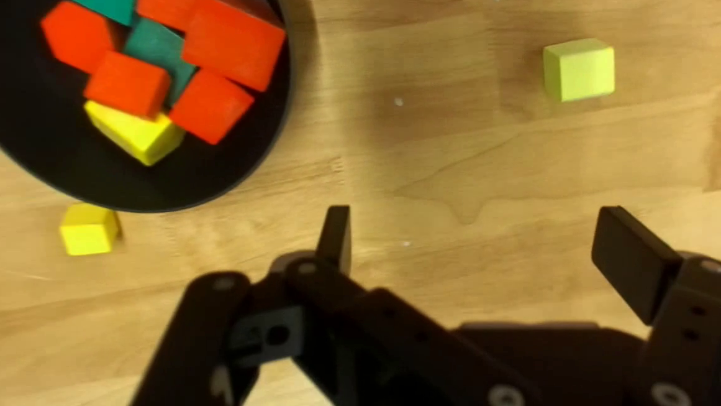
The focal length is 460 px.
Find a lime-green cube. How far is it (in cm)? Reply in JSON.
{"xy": [577, 59], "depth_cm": 27.8}
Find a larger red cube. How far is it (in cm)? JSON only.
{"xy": [235, 41], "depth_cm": 24.2}
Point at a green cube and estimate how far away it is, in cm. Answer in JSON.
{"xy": [154, 44], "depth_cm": 25.8}
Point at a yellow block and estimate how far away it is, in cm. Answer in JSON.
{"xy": [88, 227], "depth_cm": 30.5}
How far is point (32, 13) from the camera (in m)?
0.254
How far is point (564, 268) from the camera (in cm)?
36.0
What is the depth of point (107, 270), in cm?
33.7
